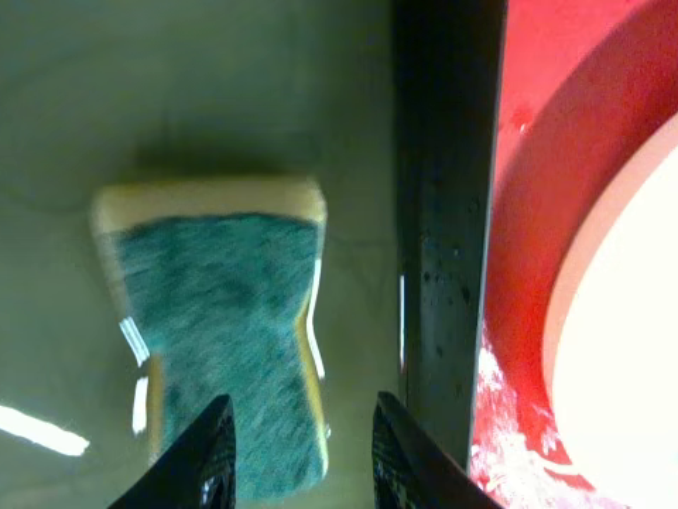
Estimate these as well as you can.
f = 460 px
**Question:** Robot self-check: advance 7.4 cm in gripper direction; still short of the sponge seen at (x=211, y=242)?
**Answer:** nope

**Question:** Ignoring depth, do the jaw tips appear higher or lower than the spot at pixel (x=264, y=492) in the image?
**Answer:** higher

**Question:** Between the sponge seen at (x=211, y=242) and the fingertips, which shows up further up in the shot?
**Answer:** the sponge seen at (x=211, y=242)

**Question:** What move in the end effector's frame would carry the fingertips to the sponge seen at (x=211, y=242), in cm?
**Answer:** left: 2.2 cm, up: 2.6 cm, forward: 3.0 cm

